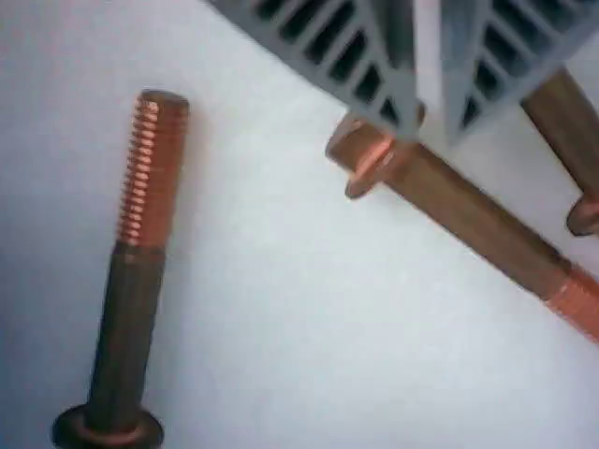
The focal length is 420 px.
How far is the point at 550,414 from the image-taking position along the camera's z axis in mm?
150

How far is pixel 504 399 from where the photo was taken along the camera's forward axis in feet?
0.500

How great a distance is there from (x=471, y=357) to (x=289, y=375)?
68 mm

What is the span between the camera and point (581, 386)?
0.498ft

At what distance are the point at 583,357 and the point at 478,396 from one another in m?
0.041

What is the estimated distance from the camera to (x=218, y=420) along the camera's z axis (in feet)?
0.518

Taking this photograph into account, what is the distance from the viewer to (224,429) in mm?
157

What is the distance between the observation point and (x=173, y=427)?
0.158 meters

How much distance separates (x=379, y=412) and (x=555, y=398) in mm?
63

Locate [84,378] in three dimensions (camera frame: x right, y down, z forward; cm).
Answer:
(-8.4, 6.1, 16.7)

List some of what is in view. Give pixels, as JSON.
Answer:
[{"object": "copper bolt", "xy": [468, 229]}]

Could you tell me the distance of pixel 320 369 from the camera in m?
0.160

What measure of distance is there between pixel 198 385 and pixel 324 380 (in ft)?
0.157

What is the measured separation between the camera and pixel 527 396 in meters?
0.152

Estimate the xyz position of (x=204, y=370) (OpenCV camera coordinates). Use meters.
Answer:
(-0.036, 0.056, 0.162)
